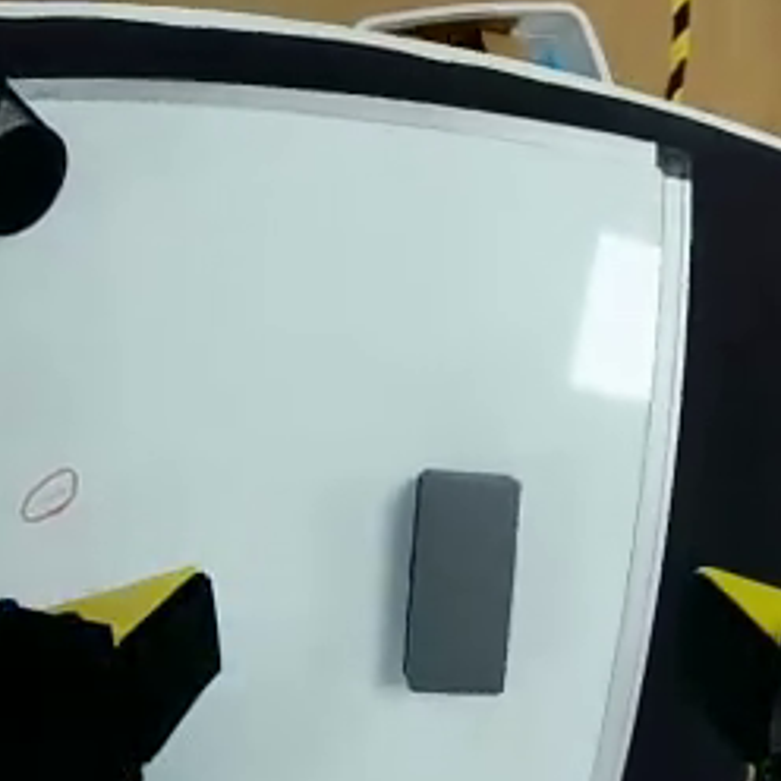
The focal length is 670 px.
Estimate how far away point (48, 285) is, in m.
0.36
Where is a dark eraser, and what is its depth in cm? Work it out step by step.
Pixel: (464, 530)
Opposite edges: (409, 579), (510, 586)
Size in the image = sqrt((510 - 409)^2 + (586 - 579)^2) = 101 px
True size ≈ 4.8 cm
Depth = focal length * true size / size in the image = 670 * 4.8 / 101 = 31.8 cm
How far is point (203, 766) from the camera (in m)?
0.30
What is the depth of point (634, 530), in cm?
34.0
